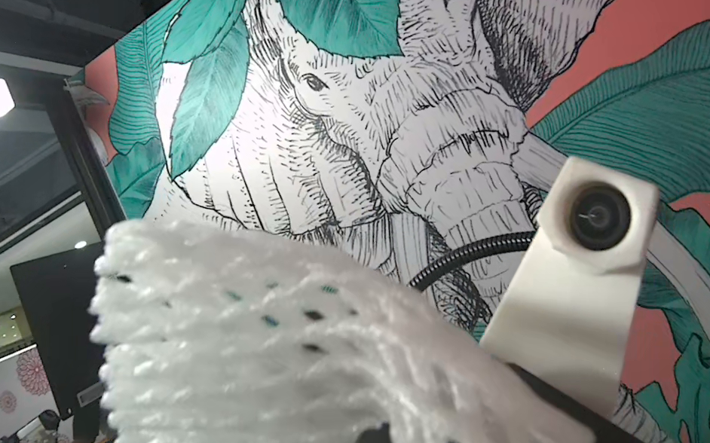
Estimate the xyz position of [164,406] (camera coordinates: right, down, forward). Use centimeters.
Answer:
(-3.9, 3.5, 11.7)

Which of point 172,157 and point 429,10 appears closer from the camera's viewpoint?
point 429,10

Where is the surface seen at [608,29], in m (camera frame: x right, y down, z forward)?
(0.322, -0.226, 0.591)

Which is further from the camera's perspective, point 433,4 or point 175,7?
point 175,7

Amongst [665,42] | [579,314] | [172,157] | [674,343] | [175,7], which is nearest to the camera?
[579,314]

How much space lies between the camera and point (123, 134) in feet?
2.713

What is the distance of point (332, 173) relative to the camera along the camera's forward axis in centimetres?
73.0

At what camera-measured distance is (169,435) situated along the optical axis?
0.119 meters

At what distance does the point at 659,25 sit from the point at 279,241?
0.651 meters

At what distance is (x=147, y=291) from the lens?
0.115m

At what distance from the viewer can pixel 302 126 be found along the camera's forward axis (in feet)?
2.396

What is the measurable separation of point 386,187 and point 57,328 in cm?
54.6

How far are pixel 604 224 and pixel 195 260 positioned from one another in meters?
0.137

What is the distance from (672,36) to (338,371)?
2.161 feet

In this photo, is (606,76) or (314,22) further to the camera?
(314,22)

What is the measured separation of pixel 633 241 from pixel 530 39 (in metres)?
0.521

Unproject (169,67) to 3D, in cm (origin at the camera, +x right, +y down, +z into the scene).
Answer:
(-28.0, -22.1, 77.9)

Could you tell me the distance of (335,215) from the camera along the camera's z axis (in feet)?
2.433

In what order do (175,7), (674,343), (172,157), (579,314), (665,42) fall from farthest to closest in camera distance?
(172,157) → (175,7) → (674,343) → (665,42) → (579,314)

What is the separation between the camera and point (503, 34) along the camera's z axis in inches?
24.66

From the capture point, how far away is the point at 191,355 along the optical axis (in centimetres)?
11.4

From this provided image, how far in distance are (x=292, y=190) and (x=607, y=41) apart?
471 millimetres

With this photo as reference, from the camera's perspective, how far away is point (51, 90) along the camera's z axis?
80.8cm
